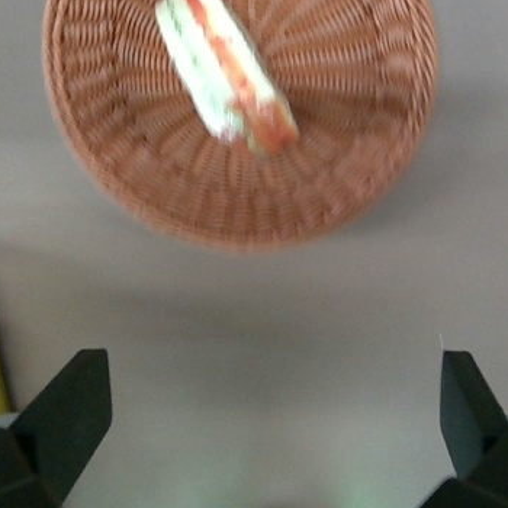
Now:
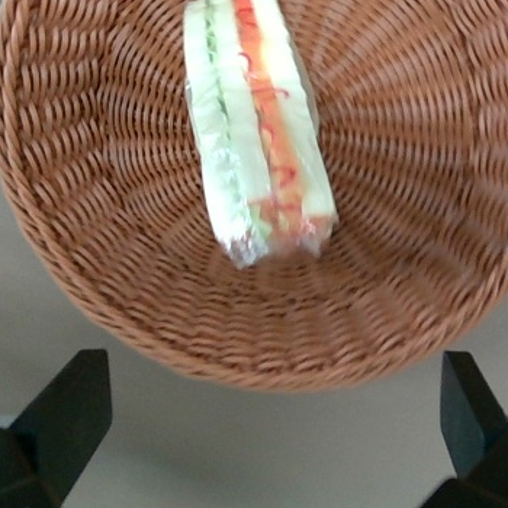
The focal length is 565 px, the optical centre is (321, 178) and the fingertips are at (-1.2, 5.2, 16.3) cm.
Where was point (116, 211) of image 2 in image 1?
[158, 161]
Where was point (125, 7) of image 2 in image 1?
[117, 23]
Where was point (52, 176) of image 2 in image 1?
[111, 147]
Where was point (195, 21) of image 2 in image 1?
[163, 14]
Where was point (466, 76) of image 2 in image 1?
out of view
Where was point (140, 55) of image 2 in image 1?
[137, 52]
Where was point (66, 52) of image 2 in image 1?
[90, 63]
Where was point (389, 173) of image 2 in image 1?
[326, 75]
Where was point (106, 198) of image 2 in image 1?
[150, 154]
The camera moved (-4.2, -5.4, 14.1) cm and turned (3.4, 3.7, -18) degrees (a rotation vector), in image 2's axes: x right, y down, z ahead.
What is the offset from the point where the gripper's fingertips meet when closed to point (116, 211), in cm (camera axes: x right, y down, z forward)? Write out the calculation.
Match in image 1: (158, 161)
Lens distortion: small
Without the rotation = (158, 161) rotated by (-3.4, -3.7, 18) degrees = (127, 138)
Disparity in y = 138 - 211 = -73 px
Pixels from centre = 138 - 178 = -40 px
Depth = (focal length * move down - pixels from centre * move ahead) / disparity = (565 * (-5.4) - (-40) * 14.1) / (-73) = (-3051 - (-564)) / (-73) = -2487 / (-73) = 34.1 cm
Right of the camera = (x - centre x) * depth / focal length = (116 - 321) * 34.1 / 565 = -12.4 cm
Down from the camera = (y - centre y) * depth / focal length = (211 - 178) * 34.1 / 565 = 2.0 cm
From the fingertips = (right, down, depth) - fingertips = (-12.4, 2.0, 34.1) - (-1.2, 5.2, 16.3) = (-11.2, -3.2, 17.8) cm
If I closed now, would that point be between the fingertips? no
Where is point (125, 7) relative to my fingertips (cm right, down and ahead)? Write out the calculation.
Match in image 1: (117, 23)
Lens distortion: small, but there's too little parallax to triangulate reliably
Depth by eye ~ 31.3 cm
Right of the camera = (x - centre x) * depth / focal length = (125 - 321) * 31.3 / 565 = -10.9 cm
Down from the camera = (y - centre y) * depth / focal length = (7 - 178) * 31.3 / 565 = -9.5 cm
From the fingertips = (right, down, depth) - fingertips = (-10.9, -9.5, 31.3) - (-1.2, 5.2, 16.3) = (-9.7, -14.7, 15.0) cm
If I closed now, would that point be between the fingertips? no
